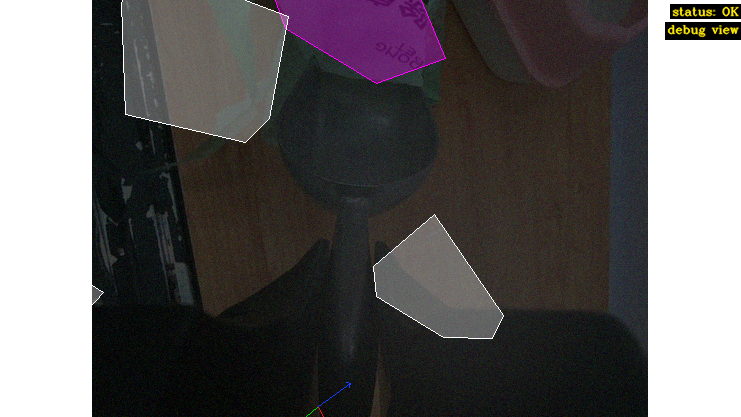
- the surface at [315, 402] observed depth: 0.107 m
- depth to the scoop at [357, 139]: 0.189 m
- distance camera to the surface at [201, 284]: 0.341 m
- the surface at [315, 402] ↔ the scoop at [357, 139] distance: 0.130 m
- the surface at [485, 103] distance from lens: 0.482 m
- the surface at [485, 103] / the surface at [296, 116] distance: 0.383 m
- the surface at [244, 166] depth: 0.349 m
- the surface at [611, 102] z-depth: 0.615 m
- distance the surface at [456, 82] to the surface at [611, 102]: 0.366 m
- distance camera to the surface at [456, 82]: 0.457 m
